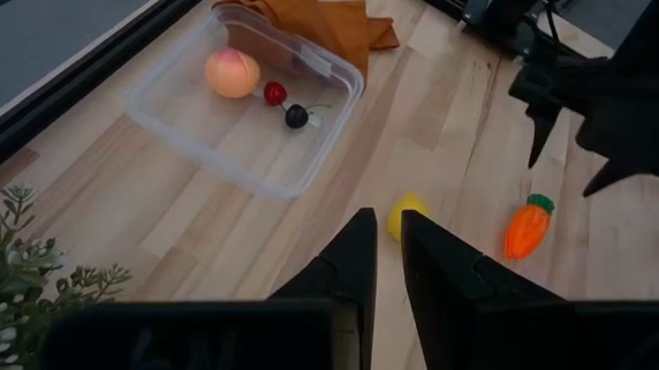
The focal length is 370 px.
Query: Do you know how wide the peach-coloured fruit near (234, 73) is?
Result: 52 mm.
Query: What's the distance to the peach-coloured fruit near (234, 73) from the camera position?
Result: 366 mm.
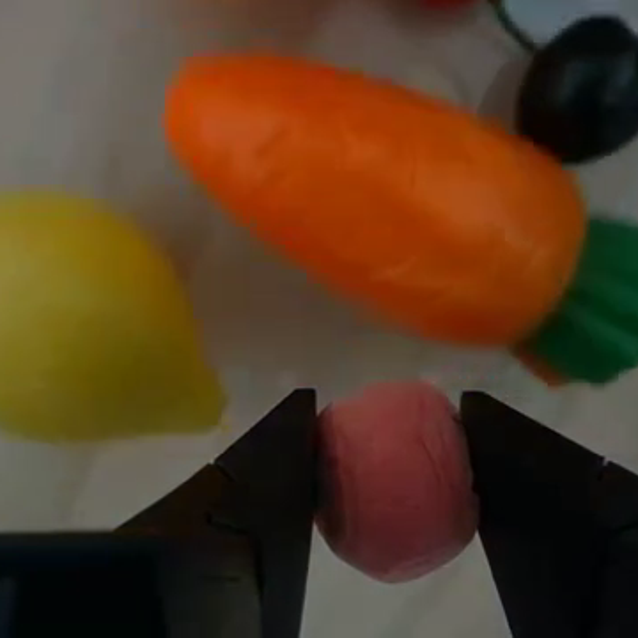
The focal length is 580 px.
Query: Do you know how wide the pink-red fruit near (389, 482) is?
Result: 24 mm.
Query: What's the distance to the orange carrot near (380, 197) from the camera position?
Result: 78 mm.
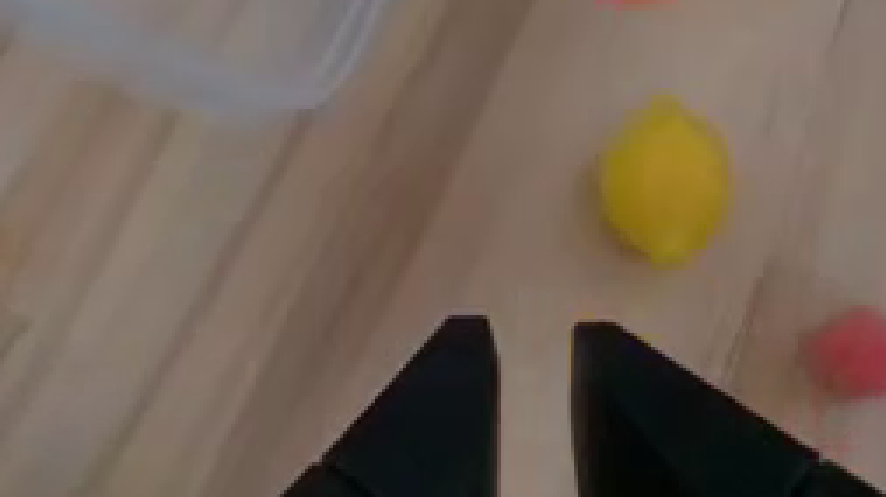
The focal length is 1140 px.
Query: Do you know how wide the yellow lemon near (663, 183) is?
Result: 44 mm.
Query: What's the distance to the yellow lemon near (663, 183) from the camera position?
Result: 351 mm.
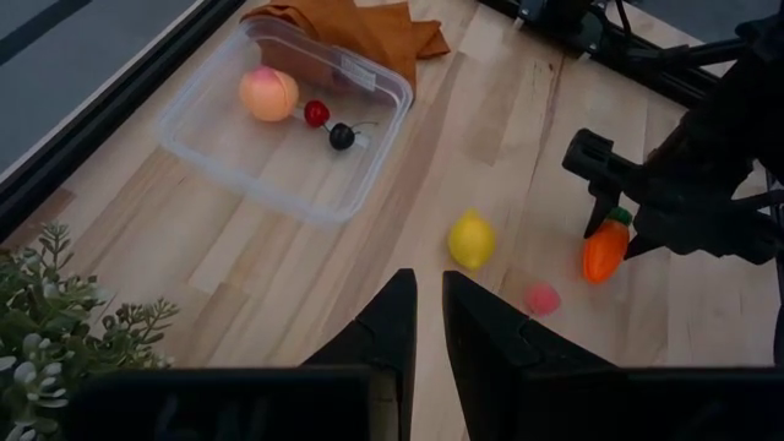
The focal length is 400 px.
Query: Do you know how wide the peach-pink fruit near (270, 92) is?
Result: 51 mm.
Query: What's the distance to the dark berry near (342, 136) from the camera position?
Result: 386 mm.
